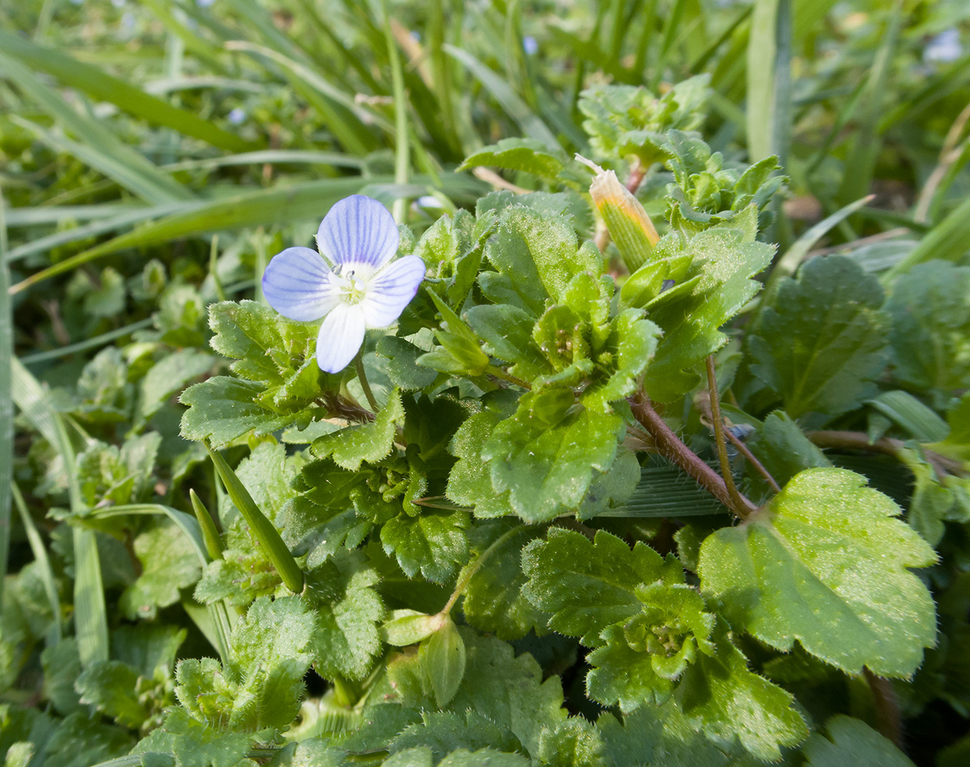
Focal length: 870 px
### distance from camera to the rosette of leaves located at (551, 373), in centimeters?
Looks like 5.5 cm.

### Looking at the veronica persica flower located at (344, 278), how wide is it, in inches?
About 0.4 in across.

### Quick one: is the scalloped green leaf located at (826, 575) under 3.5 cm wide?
yes

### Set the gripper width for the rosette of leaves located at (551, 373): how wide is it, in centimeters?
I'd say 1.9 cm.

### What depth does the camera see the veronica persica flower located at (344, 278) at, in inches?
2.3 in, roughly.

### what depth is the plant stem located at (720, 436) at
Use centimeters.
It's 6.1 cm away.

